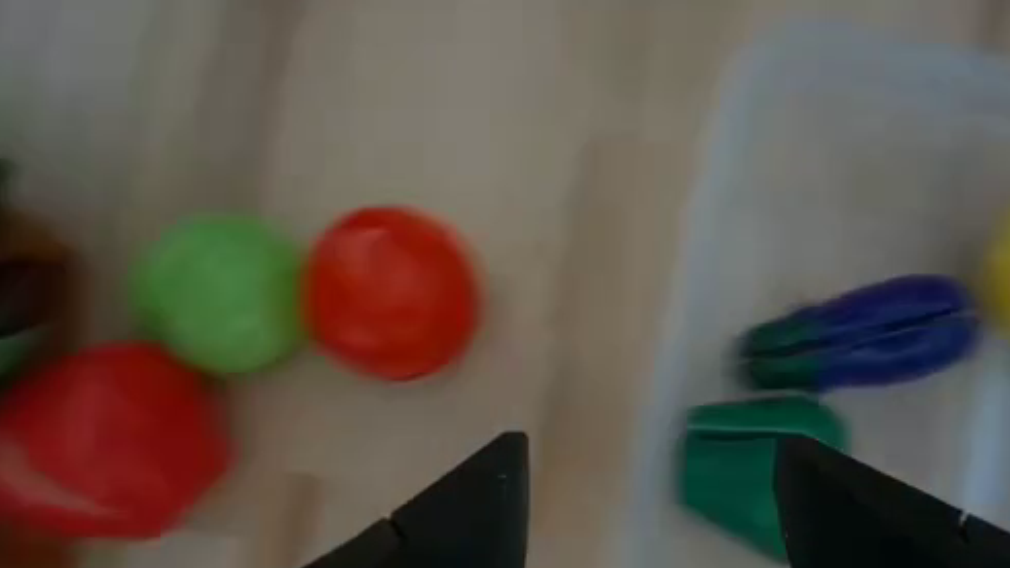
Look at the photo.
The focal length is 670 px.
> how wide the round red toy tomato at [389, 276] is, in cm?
About 5.0 centimetres, judging by the image.
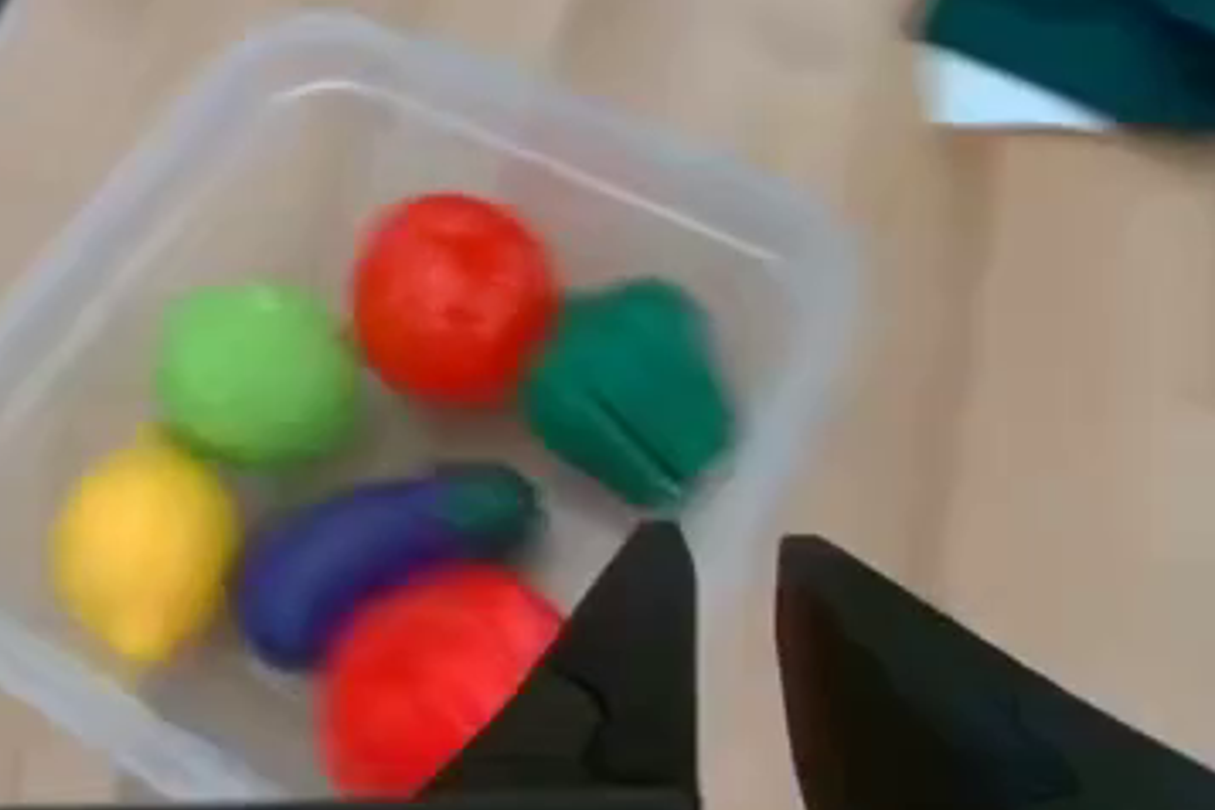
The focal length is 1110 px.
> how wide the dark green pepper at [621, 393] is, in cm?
About 4.8 centimetres, judging by the image.
